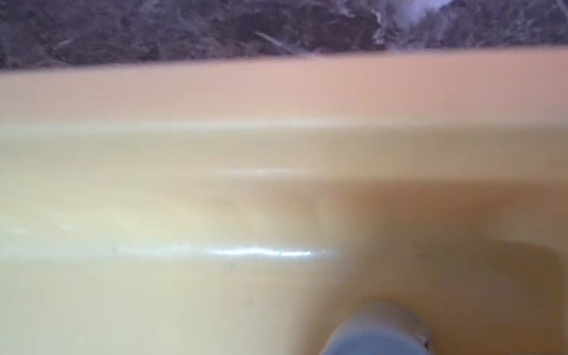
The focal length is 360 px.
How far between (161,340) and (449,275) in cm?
9.4

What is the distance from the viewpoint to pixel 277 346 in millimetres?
108

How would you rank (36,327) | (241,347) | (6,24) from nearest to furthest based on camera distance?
(241,347), (36,327), (6,24)

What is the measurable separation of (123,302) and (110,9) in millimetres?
93

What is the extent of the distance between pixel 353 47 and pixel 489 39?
0.137 ft

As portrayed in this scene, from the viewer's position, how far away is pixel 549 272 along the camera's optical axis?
0.09m

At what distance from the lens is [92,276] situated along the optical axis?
130 millimetres

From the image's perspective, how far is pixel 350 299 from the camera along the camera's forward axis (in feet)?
0.34

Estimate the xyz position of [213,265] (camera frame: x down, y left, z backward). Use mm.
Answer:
(27, 21, -117)

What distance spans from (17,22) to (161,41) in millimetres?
56

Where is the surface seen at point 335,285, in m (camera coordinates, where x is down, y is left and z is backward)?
(0.031, -0.016, -0.105)

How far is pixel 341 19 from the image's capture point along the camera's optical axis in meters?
0.12

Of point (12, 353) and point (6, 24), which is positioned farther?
point (6, 24)

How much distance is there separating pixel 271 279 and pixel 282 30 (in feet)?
0.24

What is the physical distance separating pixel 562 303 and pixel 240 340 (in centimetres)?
9.8

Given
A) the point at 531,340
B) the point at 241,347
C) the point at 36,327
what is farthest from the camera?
the point at 36,327

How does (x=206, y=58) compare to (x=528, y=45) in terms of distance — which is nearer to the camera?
(x=528, y=45)

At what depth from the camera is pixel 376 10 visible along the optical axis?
0.378 feet

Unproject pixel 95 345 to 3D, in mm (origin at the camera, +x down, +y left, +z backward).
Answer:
(53, 61, -127)

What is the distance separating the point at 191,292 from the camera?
0.12 metres

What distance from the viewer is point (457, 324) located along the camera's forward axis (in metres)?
0.09

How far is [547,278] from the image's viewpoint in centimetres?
8.7

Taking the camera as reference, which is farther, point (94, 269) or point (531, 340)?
point (94, 269)
